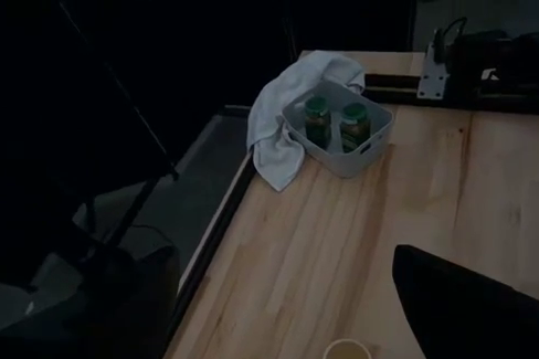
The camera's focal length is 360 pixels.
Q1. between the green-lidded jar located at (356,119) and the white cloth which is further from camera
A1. the white cloth

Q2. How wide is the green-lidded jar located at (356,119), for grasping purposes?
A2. roughly 5.2 cm

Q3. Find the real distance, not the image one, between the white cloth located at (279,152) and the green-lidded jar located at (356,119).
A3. roughly 18.0 cm

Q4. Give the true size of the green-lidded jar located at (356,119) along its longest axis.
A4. roughly 8.5 cm

